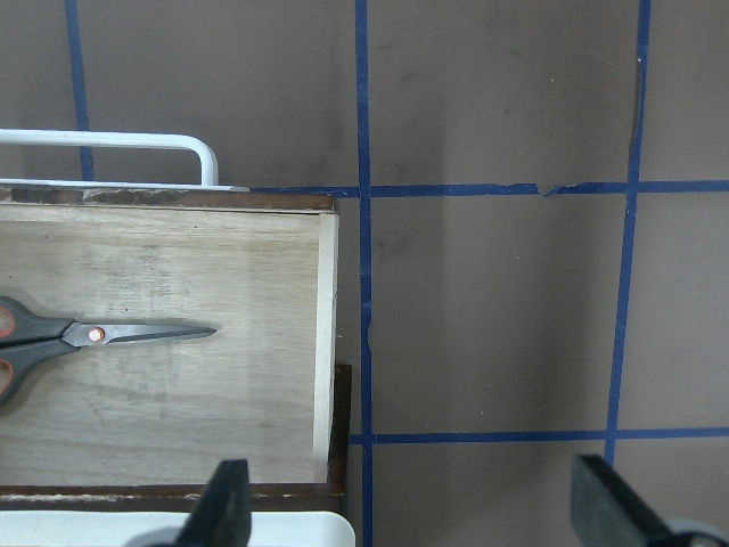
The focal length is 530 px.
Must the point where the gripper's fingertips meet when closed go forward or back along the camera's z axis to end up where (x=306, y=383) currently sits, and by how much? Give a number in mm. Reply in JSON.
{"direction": "forward", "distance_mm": 199}

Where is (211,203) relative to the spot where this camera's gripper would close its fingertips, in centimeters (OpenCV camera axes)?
(-9.9, -9.7, 13.2)

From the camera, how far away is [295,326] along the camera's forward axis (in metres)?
0.355

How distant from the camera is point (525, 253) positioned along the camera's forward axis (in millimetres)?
478

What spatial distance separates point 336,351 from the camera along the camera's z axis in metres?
0.495

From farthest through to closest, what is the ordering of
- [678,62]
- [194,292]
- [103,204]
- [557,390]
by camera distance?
[557,390] > [678,62] > [194,292] > [103,204]

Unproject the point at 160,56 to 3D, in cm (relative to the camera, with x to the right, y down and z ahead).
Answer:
(-17.8, -18.0, 44.3)

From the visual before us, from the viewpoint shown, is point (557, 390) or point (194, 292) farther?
point (557, 390)

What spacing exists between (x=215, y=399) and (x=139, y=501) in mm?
79

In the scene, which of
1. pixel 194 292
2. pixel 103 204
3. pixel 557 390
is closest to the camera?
pixel 103 204

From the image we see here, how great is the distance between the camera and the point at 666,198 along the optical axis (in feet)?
1.539

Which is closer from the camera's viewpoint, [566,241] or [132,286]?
[132,286]

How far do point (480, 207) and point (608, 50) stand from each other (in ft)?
0.553

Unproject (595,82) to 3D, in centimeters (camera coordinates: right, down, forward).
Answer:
(19.1, -16.0, 44.9)

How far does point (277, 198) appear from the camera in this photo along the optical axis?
0.294m

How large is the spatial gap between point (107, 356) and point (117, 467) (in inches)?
3.13

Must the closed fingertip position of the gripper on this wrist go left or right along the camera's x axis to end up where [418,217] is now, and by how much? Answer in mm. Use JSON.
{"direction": "right", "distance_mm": 32}

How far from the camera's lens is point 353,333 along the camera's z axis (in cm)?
49.2

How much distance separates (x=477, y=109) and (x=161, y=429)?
353 mm

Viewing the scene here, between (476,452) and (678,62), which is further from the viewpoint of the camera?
(476,452)

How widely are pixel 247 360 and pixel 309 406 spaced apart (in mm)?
52

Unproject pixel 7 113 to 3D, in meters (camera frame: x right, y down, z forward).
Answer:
(-0.315, -0.136, 0.452)

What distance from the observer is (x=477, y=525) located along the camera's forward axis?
1.743 feet

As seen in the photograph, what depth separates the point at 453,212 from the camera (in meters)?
0.470

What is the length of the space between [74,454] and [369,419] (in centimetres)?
25.1

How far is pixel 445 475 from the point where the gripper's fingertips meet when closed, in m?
0.393

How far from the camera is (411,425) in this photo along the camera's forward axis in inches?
20.08
